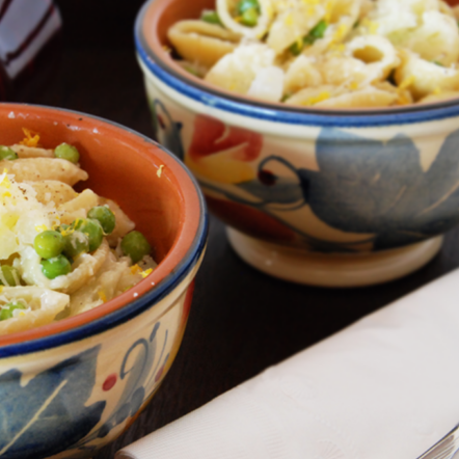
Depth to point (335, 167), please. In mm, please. Looks like 368 mm.
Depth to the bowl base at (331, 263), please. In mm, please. Looks like 415 mm.
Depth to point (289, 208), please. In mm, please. Looks like 387 mm.
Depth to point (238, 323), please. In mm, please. Looks like 393 mm.
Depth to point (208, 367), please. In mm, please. Looks like 372 mm.
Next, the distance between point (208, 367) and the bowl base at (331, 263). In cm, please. approx 7.2 cm
